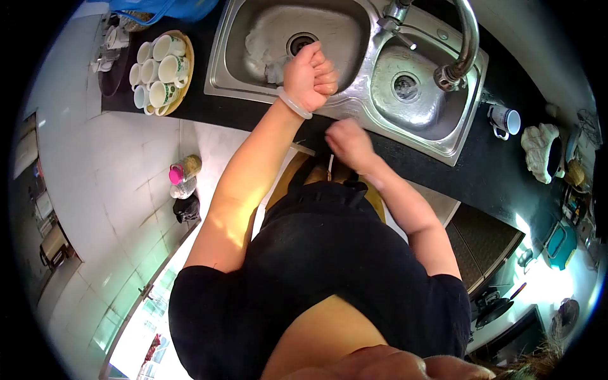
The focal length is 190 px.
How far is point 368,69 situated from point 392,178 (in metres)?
0.27

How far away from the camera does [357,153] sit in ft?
1.25

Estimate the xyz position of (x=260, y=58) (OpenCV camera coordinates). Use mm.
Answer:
(-159, -427, 494)

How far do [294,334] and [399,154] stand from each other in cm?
46.9

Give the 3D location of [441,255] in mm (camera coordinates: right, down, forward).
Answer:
(201, 96, 238)

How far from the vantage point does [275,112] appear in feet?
0.87

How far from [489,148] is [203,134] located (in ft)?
5.81

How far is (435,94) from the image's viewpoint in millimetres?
478

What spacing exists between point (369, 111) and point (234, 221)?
39.1 cm

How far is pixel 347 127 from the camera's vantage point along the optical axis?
38.4cm

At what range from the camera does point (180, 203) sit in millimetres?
1508

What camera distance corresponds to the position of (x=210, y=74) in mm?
424

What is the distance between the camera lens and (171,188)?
140.6 centimetres

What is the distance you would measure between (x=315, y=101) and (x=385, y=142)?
26.0cm

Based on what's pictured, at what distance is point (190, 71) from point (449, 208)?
5.319ft

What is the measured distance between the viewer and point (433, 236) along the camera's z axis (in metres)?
0.27

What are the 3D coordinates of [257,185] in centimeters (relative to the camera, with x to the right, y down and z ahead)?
(-8.3, -1.2, 29.7)

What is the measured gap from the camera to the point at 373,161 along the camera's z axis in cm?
38.8
